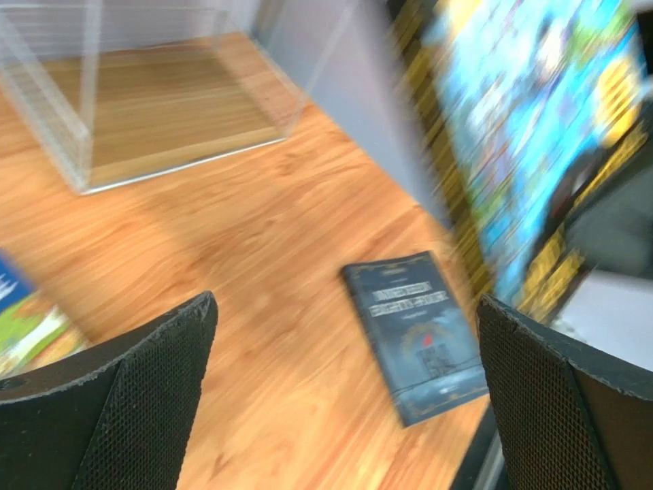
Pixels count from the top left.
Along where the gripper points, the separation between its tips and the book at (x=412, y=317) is 8.7 inches.
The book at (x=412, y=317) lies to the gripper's right.
